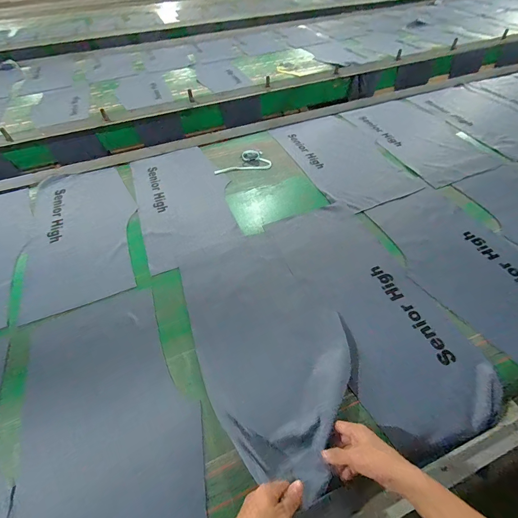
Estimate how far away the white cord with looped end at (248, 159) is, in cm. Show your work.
Edge pixels: (215, 170), (272, 164)
Real span: about 22.2 cm
Span in the image = sqrt((272 - 215)^2 + (170 - 164)^2) = 57 px
Focal length: about 290 px
Depth = focal length * real span / span in the image = 290 * 22.2 / 57 = 112.9 cm
